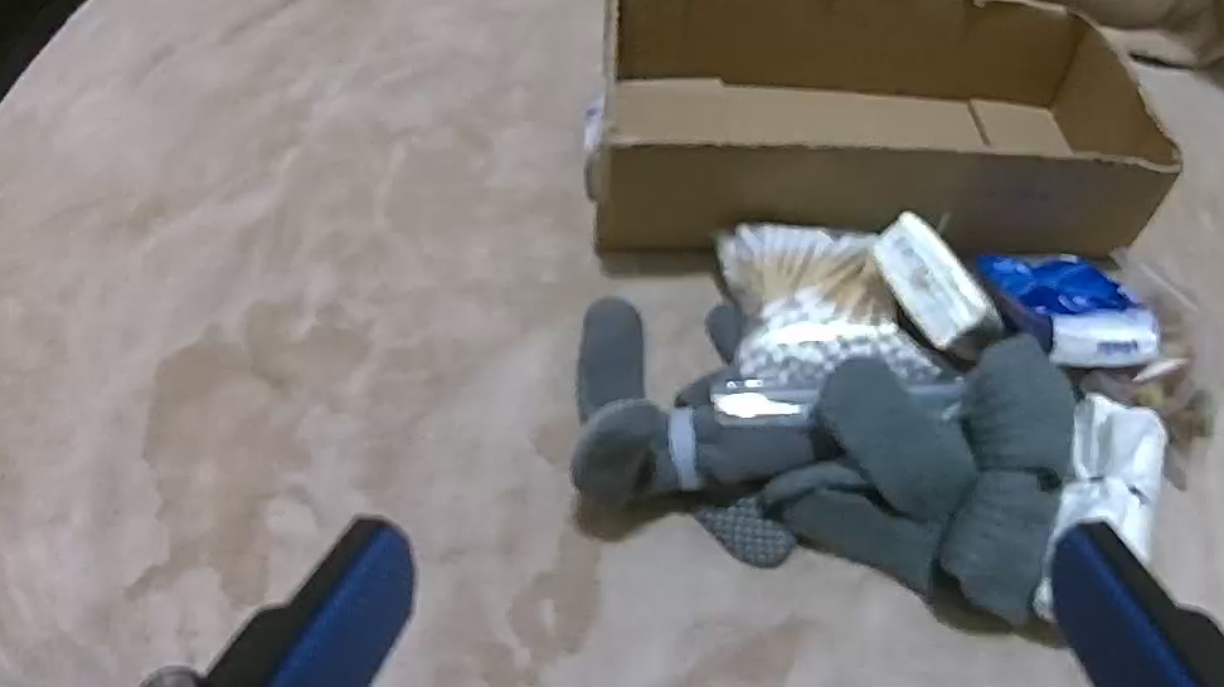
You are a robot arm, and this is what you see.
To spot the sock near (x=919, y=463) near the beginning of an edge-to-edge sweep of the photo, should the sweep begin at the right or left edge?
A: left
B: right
B
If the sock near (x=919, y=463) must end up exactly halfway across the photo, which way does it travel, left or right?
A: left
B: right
A
